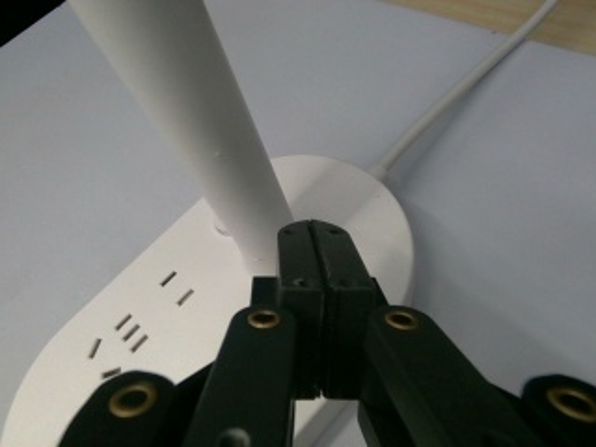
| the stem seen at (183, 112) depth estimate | 8.6 centimeters |
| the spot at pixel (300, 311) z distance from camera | 7.4 centimeters |
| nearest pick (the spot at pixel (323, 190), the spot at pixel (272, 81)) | the spot at pixel (323, 190) |
